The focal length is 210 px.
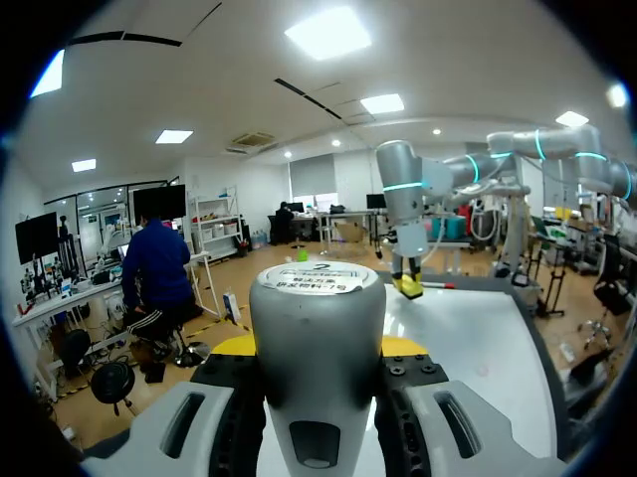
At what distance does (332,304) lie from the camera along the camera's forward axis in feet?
0.217

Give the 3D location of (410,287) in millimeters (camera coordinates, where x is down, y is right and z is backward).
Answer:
(115, 240, -541)

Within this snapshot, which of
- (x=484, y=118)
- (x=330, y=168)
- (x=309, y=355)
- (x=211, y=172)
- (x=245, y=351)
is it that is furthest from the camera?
(x=330, y=168)

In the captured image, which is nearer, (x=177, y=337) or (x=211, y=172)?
(x=177, y=337)

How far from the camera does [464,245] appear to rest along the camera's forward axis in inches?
51.51

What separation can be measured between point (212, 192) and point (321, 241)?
304.5 centimetres

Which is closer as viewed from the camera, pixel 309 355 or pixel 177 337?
pixel 309 355

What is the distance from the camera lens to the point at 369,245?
487.3 cm

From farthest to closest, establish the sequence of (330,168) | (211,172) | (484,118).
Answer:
(330,168) → (211,172) → (484,118)

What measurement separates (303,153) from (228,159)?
195.9cm

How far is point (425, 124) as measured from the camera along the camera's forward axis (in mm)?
3243

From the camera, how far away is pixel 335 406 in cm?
6.9

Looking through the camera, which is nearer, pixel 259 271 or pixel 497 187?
pixel 497 187

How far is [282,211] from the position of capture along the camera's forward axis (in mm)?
5511

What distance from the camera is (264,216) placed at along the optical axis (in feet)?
18.405

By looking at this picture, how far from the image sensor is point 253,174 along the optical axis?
17.118ft

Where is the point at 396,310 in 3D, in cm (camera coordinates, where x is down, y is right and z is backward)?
(18.4, 20.7, -55.7)

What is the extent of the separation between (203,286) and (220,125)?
269.5 centimetres

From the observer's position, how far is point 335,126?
3736 mm

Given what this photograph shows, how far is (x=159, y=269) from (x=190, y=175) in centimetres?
390.2

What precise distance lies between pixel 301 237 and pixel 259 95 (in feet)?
13.174

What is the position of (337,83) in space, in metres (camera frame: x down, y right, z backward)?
(-2.063, 0.178, -2.090)

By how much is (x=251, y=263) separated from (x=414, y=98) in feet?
13.826
